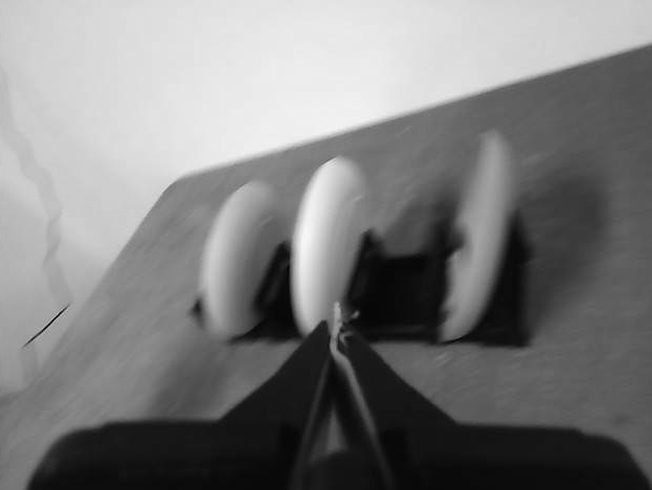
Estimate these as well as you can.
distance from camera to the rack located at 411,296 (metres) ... 0.55
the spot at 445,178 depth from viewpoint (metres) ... 0.67
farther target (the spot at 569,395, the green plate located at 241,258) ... green plate located at 241,258
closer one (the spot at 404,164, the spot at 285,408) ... spot at 285,408
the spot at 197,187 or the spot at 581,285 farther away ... spot at 197,187
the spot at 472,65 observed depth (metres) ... 0.75
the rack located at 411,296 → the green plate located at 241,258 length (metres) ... 0.20
